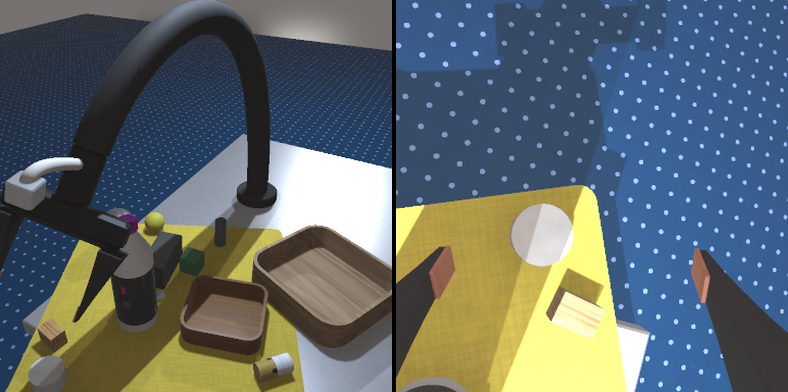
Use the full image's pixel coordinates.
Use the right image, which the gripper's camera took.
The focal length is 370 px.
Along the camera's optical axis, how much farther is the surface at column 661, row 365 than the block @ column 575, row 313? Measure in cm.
The surface at column 661, row 365 is more remote from the camera than the block @ column 575, row 313 by 73.3 cm.

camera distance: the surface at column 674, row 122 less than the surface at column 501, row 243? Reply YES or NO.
NO

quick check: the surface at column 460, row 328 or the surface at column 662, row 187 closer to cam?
Of the surface at column 662, row 187 and the surface at column 460, row 328, the one nearer the lens is the surface at column 460, row 328.

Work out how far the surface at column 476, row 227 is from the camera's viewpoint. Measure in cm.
The distance between the lens and the surface at column 476, row 227 is 29.0 cm.

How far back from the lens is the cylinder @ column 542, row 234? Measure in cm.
The cylinder @ column 542, row 234 sits 28.1 cm from the camera.

